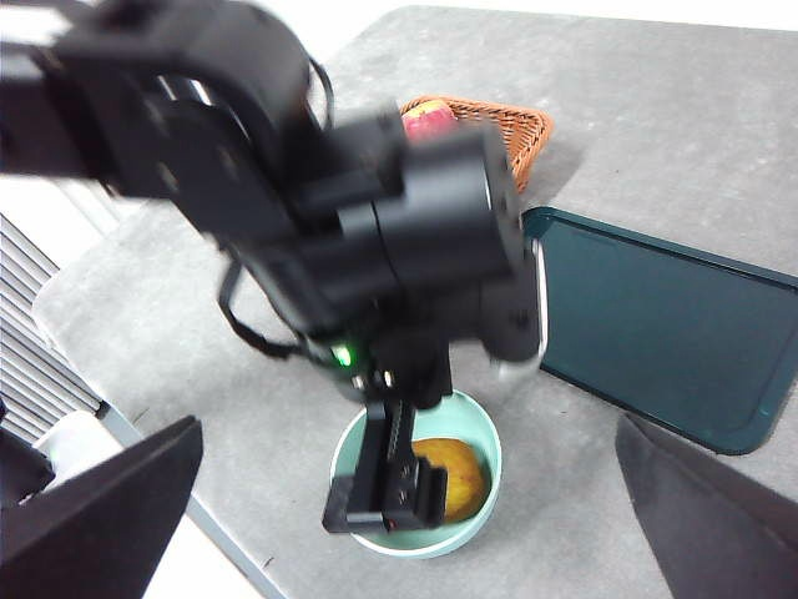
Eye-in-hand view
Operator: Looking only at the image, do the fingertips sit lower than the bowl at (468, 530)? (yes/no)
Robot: No.
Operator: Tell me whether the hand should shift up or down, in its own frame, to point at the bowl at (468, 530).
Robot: To aim directly at the bowl at (468, 530), the end effector must shift, in its own frame, down.
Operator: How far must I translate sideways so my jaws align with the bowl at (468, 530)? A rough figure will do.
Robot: Roughly 4 cm to the right for the bowl at (468, 530).
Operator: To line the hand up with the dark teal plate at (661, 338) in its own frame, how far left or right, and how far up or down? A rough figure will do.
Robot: In gripper coordinates, pointing the fingers straight at the dark teal plate at (661, 338) calls for a shift of 20 cm to the right and 12 cm down.
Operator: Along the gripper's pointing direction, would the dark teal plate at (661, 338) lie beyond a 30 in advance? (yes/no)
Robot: No.
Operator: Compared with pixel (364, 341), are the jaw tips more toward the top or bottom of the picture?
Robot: The jaw tips are nearer the bottom of the picture than pixel (364, 341).
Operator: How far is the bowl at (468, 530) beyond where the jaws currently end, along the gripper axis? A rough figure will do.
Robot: About 17 cm, forward only.
